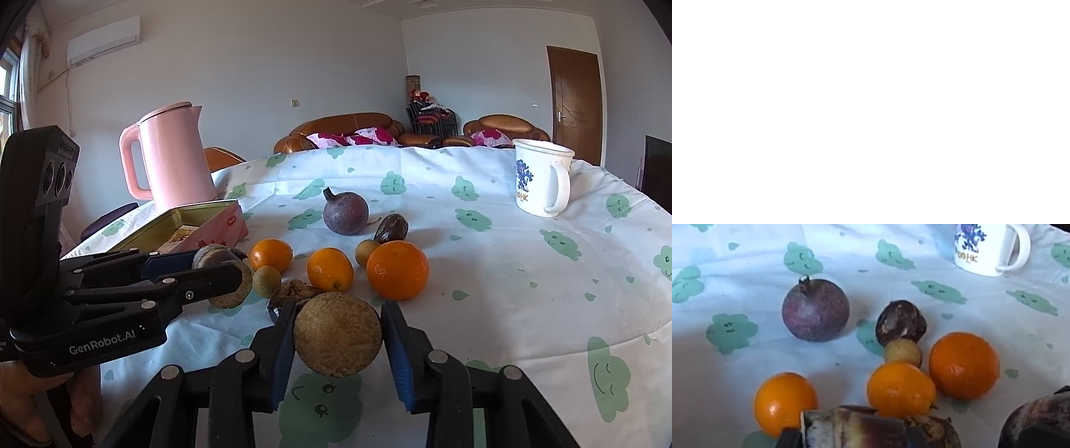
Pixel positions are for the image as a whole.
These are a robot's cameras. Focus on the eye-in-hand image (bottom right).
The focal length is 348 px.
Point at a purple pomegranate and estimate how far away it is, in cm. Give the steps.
Location: (815, 309)
Edges: (782, 306), (848, 314)
Apparent span = √((848 - 782)² + (314 - 306)²) = 66 px
Actual span ≈ 5.1 cm
Depth = focal length · actual span / apparent span = 348 · 5.1 / 66 = 26.9 cm
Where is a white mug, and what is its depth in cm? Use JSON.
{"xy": [987, 234], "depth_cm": 39.5}
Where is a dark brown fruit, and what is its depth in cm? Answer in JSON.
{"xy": [900, 322], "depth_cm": 25.7}
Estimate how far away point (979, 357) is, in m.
0.21
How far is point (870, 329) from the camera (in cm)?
29.5
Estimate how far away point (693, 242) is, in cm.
37.9
